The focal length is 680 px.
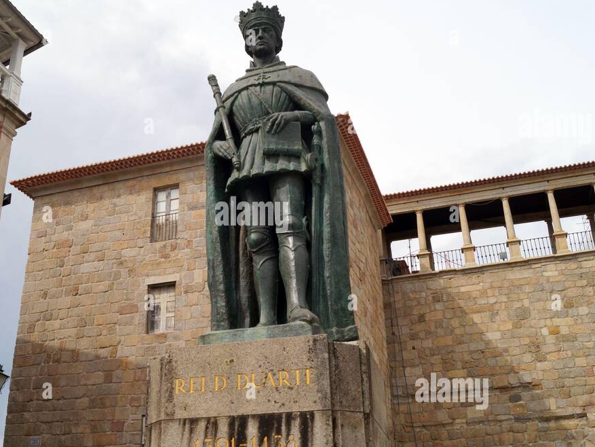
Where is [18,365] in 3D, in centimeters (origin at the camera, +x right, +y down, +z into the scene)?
(-777, 396, 1831)

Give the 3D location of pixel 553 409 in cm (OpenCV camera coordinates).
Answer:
(755, 552, 2046)

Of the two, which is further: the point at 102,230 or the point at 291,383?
the point at 102,230

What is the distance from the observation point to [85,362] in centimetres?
1770

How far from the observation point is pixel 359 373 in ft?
12.9

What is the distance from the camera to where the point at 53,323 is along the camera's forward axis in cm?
1857

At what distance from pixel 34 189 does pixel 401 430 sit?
1366 cm

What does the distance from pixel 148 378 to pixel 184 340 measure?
12917 millimetres

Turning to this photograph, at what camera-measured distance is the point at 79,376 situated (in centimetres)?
1753

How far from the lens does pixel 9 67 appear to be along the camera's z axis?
16.8m

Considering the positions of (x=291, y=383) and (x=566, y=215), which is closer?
(x=291, y=383)

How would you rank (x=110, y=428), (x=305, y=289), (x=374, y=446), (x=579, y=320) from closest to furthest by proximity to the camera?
(x=374, y=446)
(x=305, y=289)
(x=110, y=428)
(x=579, y=320)

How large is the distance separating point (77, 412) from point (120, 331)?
2.32m

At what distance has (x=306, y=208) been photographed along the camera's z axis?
484 centimetres

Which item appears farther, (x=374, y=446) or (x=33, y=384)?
(x=33, y=384)

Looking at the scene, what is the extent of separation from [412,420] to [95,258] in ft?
35.9

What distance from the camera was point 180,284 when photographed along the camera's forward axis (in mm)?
17800

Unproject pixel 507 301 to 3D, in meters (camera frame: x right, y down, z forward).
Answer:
(6.69, 2.50, 22.15)

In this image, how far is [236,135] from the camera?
510 cm

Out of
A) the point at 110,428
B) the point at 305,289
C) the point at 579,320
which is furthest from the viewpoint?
the point at 579,320

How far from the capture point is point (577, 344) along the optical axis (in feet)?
68.9

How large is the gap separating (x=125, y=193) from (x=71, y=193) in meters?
1.93

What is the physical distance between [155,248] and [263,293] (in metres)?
14.5
